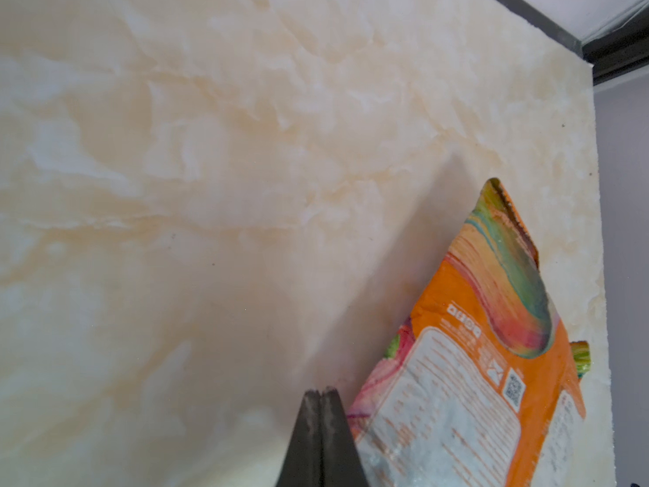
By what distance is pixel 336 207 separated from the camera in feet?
0.41

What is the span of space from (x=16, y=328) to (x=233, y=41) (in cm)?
10.7

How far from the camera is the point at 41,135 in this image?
8.1cm

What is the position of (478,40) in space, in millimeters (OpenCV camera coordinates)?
(94, -116, 181)

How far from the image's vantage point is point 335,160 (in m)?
0.13

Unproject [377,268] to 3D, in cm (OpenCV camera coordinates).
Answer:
(2.4, 1.0, 13.3)

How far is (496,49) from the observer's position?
189mm

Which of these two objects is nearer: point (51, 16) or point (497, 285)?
point (51, 16)

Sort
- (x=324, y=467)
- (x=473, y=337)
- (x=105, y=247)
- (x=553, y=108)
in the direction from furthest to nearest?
1. (x=553, y=108)
2. (x=473, y=337)
3. (x=105, y=247)
4. (x=324, y=467)

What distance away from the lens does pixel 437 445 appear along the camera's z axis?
0.09 metres

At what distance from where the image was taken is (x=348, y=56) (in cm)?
13.3

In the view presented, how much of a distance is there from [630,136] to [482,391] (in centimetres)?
31.9

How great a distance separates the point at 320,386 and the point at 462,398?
0.05 metres

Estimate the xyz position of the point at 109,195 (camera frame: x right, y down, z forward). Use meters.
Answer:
(-0.065, -0.013, 0.088)

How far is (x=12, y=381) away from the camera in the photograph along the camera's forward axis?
76 millimetres

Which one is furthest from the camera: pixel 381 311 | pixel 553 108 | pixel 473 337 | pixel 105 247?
pixel 553 108

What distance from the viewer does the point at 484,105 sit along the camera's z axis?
7.01 inches

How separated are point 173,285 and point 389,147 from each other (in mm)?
107

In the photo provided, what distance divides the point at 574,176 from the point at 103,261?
0.977ft

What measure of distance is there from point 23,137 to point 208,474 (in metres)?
0.11

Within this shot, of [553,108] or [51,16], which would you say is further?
[553,108]

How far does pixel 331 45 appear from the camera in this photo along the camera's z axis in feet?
0.42

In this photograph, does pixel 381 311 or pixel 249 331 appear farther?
pixel 381 311
